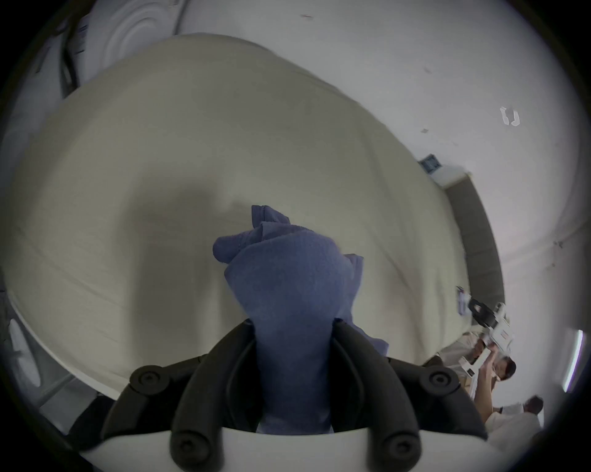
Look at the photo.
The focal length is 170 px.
The z-distance from the camera to the surface at (x=429, y=162) is 102.9 cm.
From where the picture was taken, the surface at (x=436, y=153) is about 94.1 cm away.
The z-distance from the camera to the surface at (x=401, y=99) is 68.2 cm.
In this photo, of the surface at (x=178, y=290) and the surface at (x=297, y=215), the more distant one is the surface at (x=297, y=215).
In camera coordinates, the surface at (x=150, y=233) has a depth of 14.5 cm.
The image puts the surface at (x=406, y=239) at a depth of 38.9 cm.
